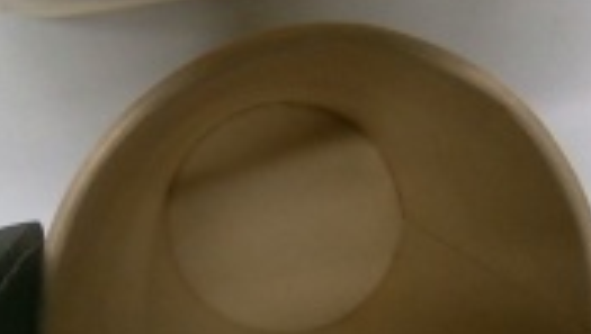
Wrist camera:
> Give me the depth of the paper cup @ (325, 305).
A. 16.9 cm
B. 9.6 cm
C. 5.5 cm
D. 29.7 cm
A
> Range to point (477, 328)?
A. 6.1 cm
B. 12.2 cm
B
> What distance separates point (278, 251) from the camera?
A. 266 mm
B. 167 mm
B
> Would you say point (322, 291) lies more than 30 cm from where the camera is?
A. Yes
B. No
B
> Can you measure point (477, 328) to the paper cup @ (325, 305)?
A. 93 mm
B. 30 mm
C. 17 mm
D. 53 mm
D
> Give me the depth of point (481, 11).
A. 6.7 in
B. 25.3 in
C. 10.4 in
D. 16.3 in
A
